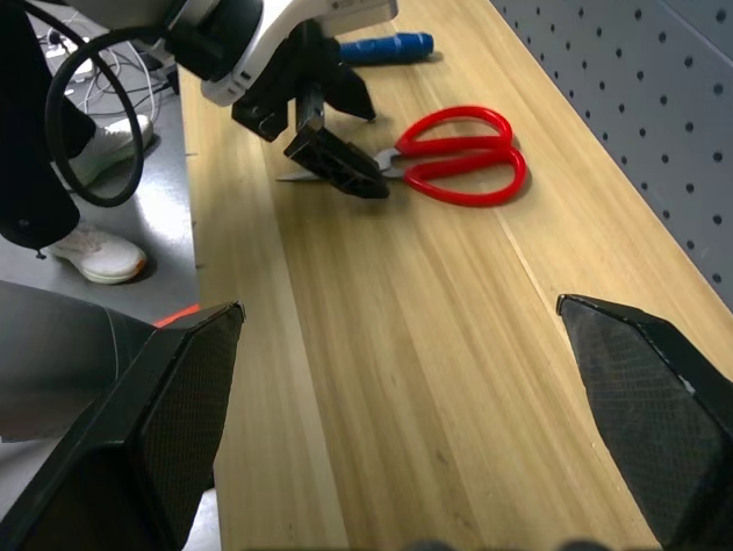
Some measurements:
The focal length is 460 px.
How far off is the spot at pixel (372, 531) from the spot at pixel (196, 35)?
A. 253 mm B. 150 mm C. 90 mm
A.
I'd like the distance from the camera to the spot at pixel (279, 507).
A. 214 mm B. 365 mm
A.
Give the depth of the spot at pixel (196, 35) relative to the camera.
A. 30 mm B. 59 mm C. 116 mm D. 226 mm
D.
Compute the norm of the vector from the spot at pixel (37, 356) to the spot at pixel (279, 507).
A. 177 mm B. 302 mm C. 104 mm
A.
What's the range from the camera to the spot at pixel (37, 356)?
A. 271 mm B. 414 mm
A.
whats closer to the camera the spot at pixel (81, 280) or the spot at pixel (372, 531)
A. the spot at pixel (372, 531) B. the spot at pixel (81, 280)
A.
